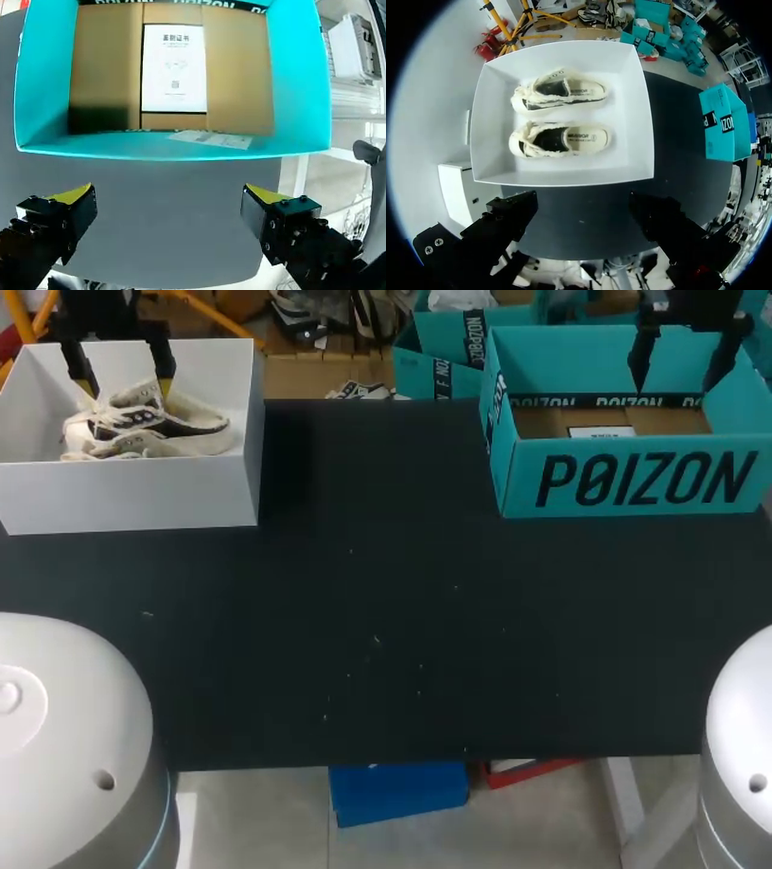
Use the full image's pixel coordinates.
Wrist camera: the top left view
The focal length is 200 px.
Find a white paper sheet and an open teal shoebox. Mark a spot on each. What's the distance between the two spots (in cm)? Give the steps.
White paper sheet: at (171, 68), depth ≈ 34.5 cm
Open teal shoebox: at (47, 55), depth ≈ 25.3 cm
Gap across the image ≈ 19.0 cm
Depth gap = 34.5 − 25.3 = 9.2 cm
Straight-line distance = √(gap across the image² + depth gap²) = √(19.0² + 9.2²) = 21.1 cm
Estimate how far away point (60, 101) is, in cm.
30.3
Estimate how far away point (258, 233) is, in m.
0.09
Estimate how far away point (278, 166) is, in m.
0.35
